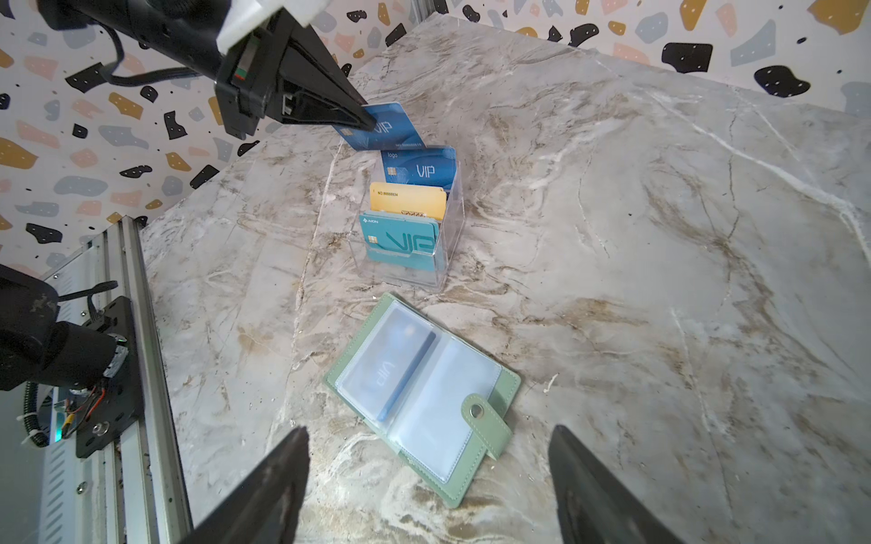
Between the mint-green card holder at (452, 405) and the sleeved blue card at (391, 372), the tinier object in reality is the sleeved blue card.
Looking at the image, the mint-green card holder at (452, 405) is positioned relative to the gold card at (407, 202) in this vertical direction: down.
Considering only the image's vertical axis, the way the dark blue VIP card at (396, 129) lies from the mint-green card holder at (452, 405) is up.
Vertical direction of the dark blue VIP card at (396, 129) from the sleeved blue card at (391, 372) in the frame: up
Relative to the teal card at (400, 245), the gold card at (407, 202) is, in the camera's directions, 0.7 cm right, 4.2 cm up and 0.3 cm back.
